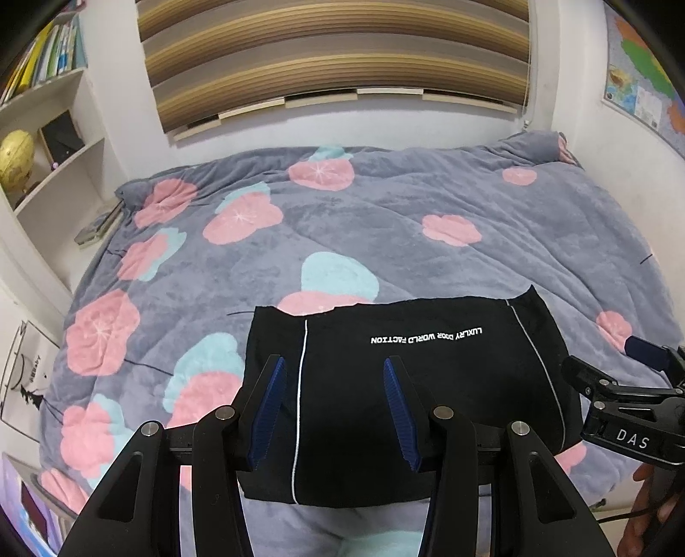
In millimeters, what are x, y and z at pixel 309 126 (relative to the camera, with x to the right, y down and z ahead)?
(-103, -607, 824)

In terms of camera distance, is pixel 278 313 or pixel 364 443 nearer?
pixel 364 443

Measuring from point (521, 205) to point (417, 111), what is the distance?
1.639ft

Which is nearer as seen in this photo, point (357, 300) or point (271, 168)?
point (357, 300)

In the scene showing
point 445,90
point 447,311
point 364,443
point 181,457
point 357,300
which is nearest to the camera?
point 181,457

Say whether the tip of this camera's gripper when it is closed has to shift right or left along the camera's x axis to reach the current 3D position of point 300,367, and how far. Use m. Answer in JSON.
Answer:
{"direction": "left", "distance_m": 0.057}

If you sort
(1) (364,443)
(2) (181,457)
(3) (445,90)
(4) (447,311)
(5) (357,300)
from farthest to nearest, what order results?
1. (3) (445,90)
2. (5) (357,300)
3. (4) (447,311)
4. (1) (364,443)
5. (2) (181,457)

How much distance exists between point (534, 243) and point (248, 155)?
971mm

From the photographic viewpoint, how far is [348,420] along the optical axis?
13.39 inches

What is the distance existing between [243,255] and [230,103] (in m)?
0.569

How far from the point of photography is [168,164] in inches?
33.33

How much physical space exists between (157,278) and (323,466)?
0.598 meters

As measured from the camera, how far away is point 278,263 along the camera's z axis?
0.608 metres

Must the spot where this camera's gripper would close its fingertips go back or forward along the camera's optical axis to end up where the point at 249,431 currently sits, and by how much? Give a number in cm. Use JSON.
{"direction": "back", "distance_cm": 5.9}

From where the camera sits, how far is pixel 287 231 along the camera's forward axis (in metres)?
0.673

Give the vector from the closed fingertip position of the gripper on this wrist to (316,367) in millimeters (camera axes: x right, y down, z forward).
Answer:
(-32, 75, 270)

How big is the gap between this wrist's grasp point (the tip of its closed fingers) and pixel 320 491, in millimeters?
263

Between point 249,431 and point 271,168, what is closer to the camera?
point 249,431

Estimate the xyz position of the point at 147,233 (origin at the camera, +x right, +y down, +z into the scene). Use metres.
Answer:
(-0.651, -0.212, 0.735)

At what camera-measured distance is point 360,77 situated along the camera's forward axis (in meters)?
0.652

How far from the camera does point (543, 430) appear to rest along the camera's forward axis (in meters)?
0.276

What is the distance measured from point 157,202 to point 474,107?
127.9 cm

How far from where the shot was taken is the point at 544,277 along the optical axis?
1.618 ft

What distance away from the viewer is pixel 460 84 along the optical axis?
2.101ft

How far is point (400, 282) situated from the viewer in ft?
1.877

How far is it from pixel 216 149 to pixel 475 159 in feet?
3.136

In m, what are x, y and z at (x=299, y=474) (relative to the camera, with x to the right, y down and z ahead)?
(-0.050, 0.234, 0.293)
